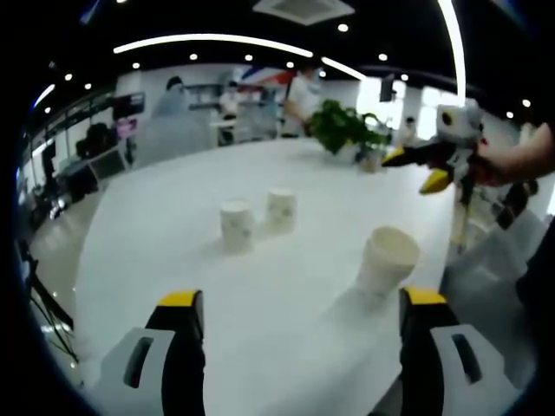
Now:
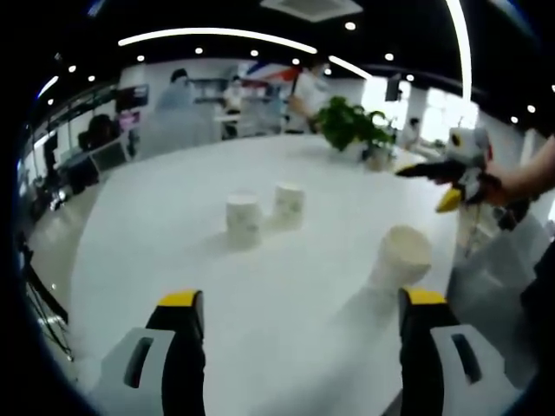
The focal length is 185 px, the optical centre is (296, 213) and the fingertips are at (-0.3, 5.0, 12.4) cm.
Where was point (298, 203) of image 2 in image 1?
[290, 207]
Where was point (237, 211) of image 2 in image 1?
[230, 219]
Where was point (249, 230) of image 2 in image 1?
[243, 234]
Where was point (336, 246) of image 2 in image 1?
[326, 248]
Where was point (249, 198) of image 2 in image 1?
[242, 205]
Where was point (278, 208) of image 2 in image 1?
[271, 213]
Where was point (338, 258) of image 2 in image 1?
[328, 260]
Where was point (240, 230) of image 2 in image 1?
[235, 234]
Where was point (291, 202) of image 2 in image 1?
[283, 207]
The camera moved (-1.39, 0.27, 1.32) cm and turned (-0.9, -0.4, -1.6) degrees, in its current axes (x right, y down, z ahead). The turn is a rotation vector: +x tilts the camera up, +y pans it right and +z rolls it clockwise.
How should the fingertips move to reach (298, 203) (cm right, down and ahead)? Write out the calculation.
In image 1: (290, 207)
Lens distortion: small
Corrected for the turn = (290, 207) rotated by (0.9, 0.4, 1.6) degrees = (291, 204)
Disparity in x = 291 - 298 = -7 px, too small to triangulate
Depth by eye ≈ 34.4 cm
Right of the camera = (x - centre x) · depth / focal length = (298 - 296) · 34.4 / 185 = 0.4 cm
Down from the camera = (y - centre y) · depth / focal length = (203 - 213) · 34.4 / 185 = -1.9 cm
Offset = (right, down, depth) - fingertips = (0.4, -1.9, 34.4) - (-0.3, 5.0, 12.4) = (0.7, -6.9, 22.0) cm
Between the fingers? no
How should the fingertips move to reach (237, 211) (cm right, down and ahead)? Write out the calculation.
In image 1: (230, 219)
Lens distortion: small
Corrected for the turn = (230, 219) rotated by (0.9, 0.4, 1.6) degrees = (231, 214)
Disparity in x = 231 - 237 = -6 px, too small to triangulate
Depth by eye ≈ 27.1 cm
Right of the camera ≈ -9.1 cm
Down from the camera ≈ -0.2 cm
Offset = (right, down, depth) - fingertips = (-9.1, -0.2, 27.1) - (-0.3, 5.0, 12.4) = (-8.8, -5.2, 14.7) cm
Between the fingers? no
